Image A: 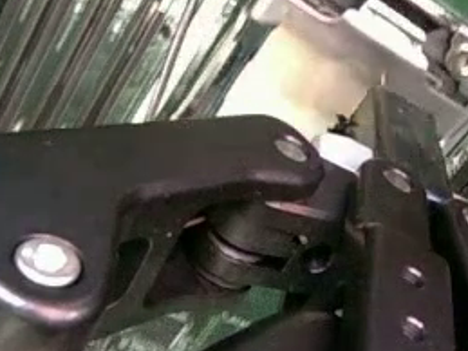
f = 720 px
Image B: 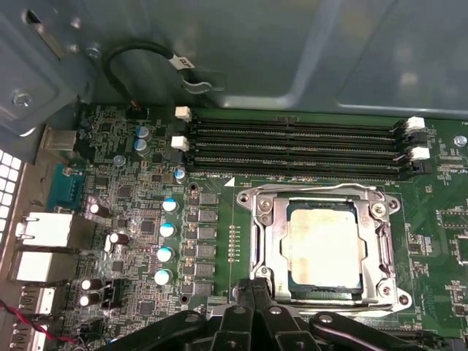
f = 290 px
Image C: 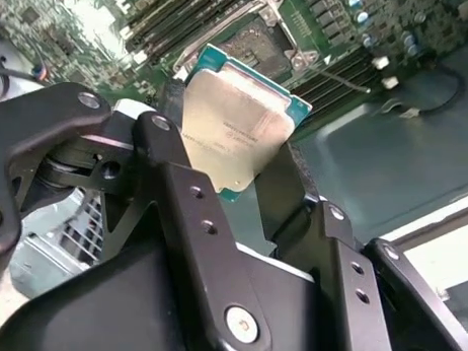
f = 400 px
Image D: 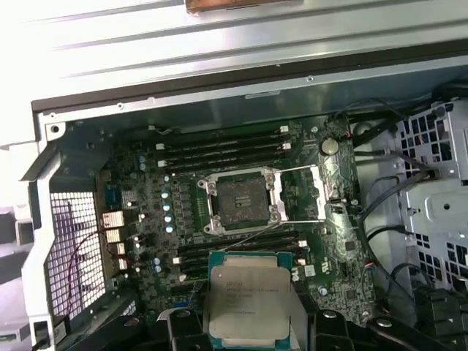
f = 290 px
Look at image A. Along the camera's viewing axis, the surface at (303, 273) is 4 in out.
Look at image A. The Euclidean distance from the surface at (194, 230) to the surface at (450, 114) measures 4 in.
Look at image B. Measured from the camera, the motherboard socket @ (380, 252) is 7 in away.
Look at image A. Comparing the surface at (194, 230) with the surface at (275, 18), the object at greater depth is the surface at (275, 18).
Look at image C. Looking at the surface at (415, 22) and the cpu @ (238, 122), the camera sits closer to the cpu @ (238, 122).
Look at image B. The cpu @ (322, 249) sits 7 in from the camera.
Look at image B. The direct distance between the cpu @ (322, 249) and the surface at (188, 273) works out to 3 in.
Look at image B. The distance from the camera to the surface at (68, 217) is 6 in.
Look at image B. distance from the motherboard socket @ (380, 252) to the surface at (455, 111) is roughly 4 in
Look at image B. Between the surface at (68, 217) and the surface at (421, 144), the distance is 8 in.
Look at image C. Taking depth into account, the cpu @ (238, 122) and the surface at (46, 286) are 11 in apart.
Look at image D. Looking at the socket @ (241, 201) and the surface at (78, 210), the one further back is the socket @ (241, 201).
